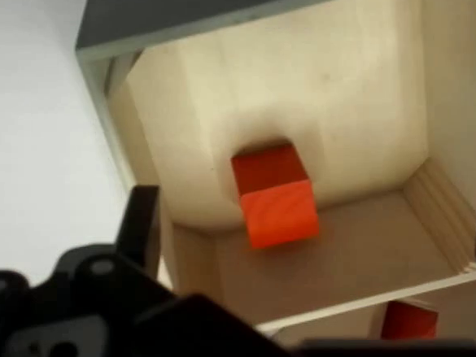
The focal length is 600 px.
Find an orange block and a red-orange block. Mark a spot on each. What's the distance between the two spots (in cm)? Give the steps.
Orange block: pixel (412, 322), depth ≈ 27.4 cm
Red-orange block: pixel (274, 185), depth ≈ 24.7 cm
Offset in the image plane ≈ 9.3 cm
Depth offset = 27.4 - 24.7 = 2.7 cm
Straight-line distance = √(offset in the image plane² + depth offset²) = √(9.3² + 2.7²) = 9.7 cm
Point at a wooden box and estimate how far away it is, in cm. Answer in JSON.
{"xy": [317, 41], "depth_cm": 24.5}
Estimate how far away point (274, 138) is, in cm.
26.6
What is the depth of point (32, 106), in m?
0.245
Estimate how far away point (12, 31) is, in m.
0.228
